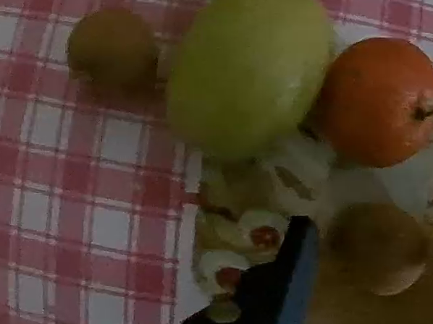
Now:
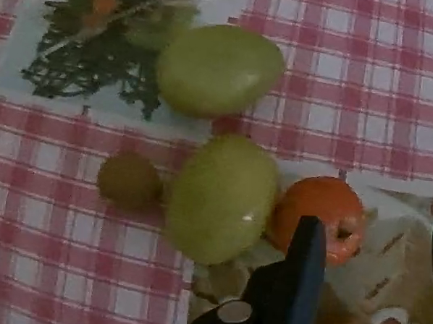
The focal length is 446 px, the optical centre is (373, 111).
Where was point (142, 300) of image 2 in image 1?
[129, 223]
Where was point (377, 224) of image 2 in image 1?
out of view
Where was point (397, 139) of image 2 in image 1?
out of view
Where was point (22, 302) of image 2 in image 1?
out of view
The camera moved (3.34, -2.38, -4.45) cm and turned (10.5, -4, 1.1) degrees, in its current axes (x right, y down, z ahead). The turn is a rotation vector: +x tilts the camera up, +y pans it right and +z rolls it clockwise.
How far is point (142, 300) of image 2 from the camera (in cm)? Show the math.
Same point in image 1: (129, 223)
Lens distortion: too large to triangulate
Estimated depth ≈ 15.6 cm
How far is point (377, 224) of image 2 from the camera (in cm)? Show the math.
Same point in image 1: out of view, so can't triangulate
Estimated depth ≈ 19.6 cm
